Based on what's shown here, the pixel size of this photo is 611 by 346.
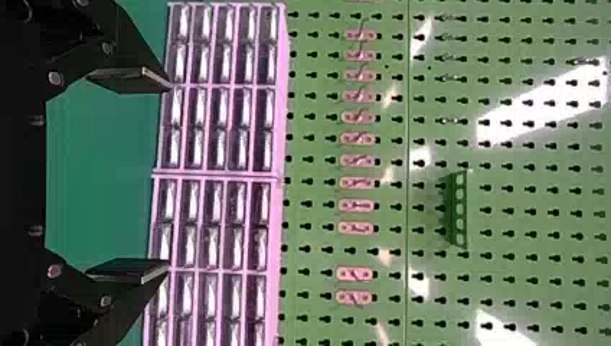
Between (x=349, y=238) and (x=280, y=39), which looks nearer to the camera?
(x=280, y=39)

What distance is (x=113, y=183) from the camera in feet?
1.522

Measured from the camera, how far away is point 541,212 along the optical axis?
68.2 cm

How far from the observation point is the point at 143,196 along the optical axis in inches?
21.11

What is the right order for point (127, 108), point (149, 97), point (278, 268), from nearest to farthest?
point (127, 108)
point (149, 97)
point (278, 268)

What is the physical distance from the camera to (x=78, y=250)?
406mm

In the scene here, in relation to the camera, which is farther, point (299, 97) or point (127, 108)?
point (299, 97)

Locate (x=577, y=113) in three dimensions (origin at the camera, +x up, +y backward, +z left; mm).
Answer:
(143, -699, -614)

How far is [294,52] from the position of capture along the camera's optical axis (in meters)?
0.743

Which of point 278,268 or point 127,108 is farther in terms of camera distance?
point 278,268

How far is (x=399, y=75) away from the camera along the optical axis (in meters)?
0.730

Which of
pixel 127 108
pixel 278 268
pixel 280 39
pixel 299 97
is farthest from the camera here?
pixel 299 97

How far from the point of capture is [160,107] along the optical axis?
0.573 m

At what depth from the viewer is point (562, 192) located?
2.245 ft

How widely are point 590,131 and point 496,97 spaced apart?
0.221 m

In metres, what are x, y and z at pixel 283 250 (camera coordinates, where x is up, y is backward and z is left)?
(-0.168, -0.705, 0.054)

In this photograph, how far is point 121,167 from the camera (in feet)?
1.580

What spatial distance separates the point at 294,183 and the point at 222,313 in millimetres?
301

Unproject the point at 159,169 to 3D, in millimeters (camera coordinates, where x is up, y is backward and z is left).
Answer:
(12, -561, 267)

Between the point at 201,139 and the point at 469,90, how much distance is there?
1.962 feet

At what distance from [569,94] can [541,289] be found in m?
0.444

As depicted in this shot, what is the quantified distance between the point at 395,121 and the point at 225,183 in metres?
0.404

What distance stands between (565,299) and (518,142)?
1.161 feet
